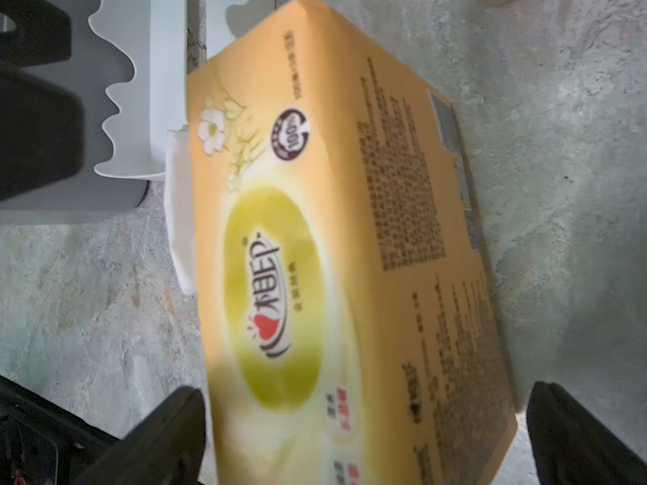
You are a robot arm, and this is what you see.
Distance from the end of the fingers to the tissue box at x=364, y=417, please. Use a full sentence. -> Distance from the claw tips to the tissue box at x=364, y=417 is estimated at 1.0 in.
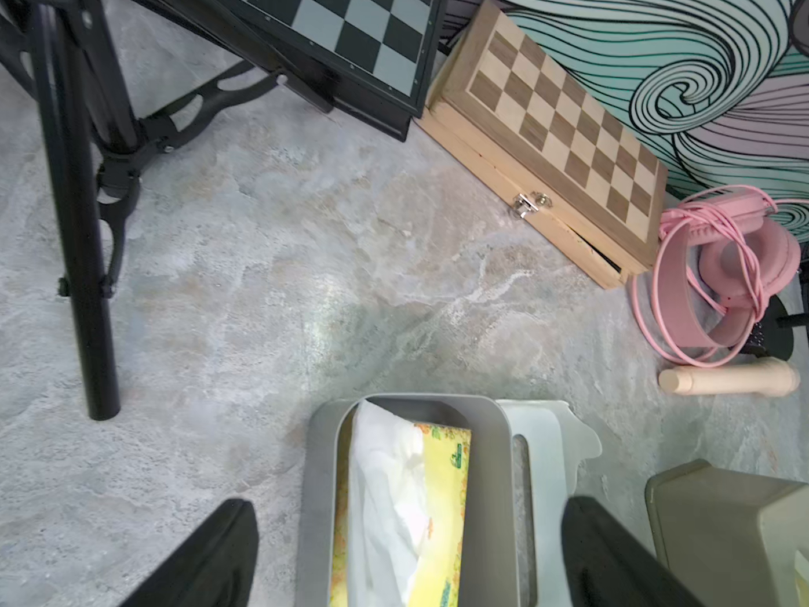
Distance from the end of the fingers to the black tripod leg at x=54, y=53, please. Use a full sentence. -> Distance from the claw tips to the black tripod leg at x=54, y=53 is estimated at 7.8 in.
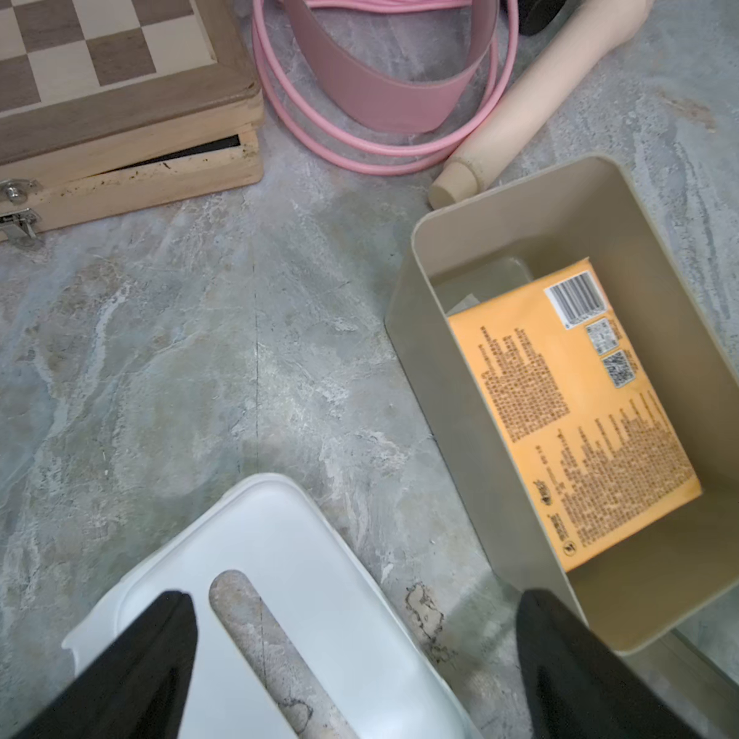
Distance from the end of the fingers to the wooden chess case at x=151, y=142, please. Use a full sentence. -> Distance from the claw tips to the wooden chess case at x=151, y=142 is estimated at 9.8 in.
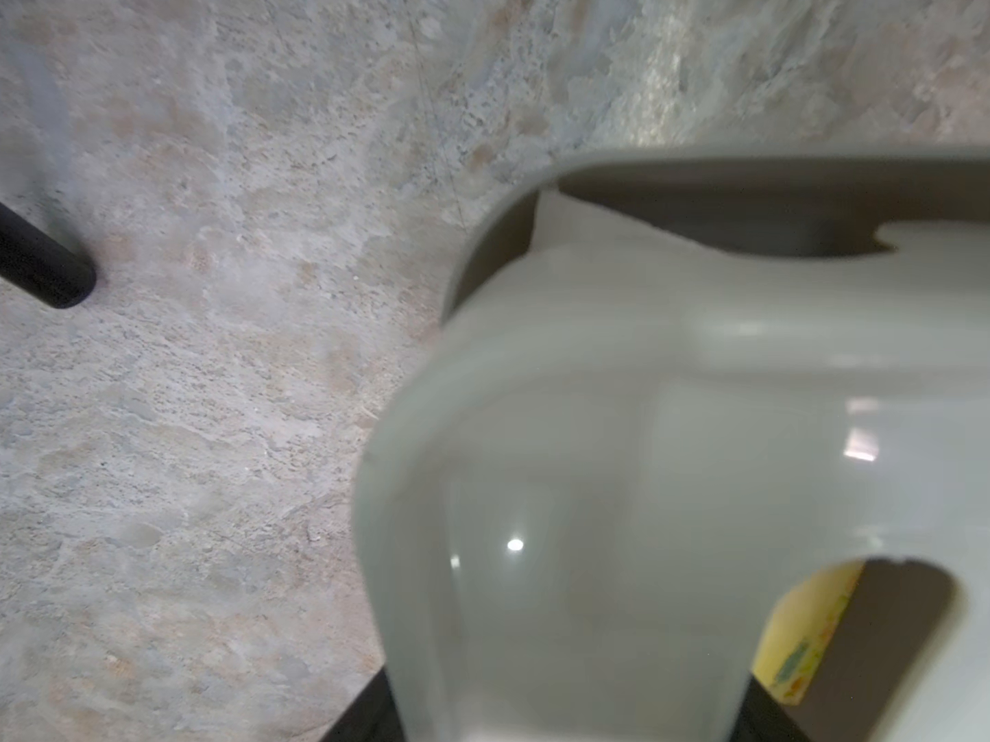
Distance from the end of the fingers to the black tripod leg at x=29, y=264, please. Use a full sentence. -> Distance from the claw tips to the black tripod leg at x=29, y=264 is estimated at 7.0 in.
